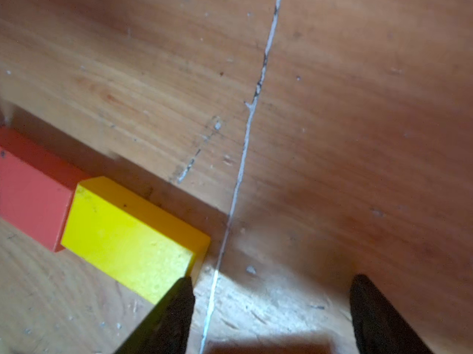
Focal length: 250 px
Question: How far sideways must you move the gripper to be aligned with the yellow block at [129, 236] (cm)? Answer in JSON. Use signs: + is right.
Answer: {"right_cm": -6.0}

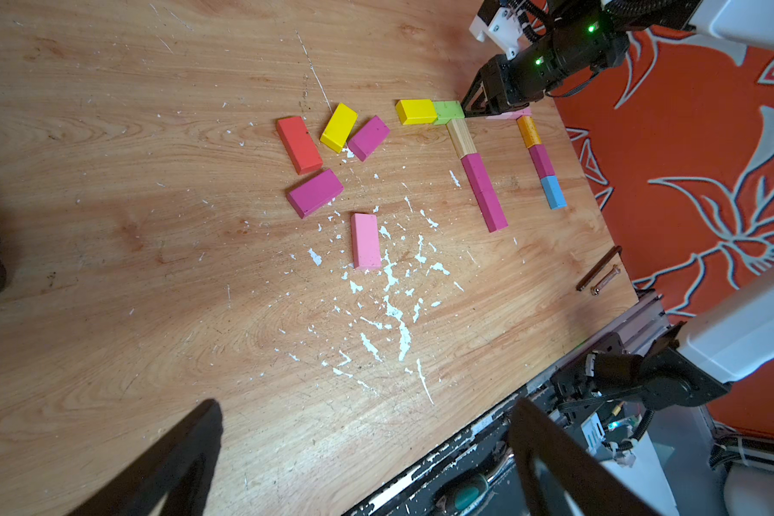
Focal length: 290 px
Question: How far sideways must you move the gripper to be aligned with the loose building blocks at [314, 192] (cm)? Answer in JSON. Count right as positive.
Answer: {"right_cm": -5.6}

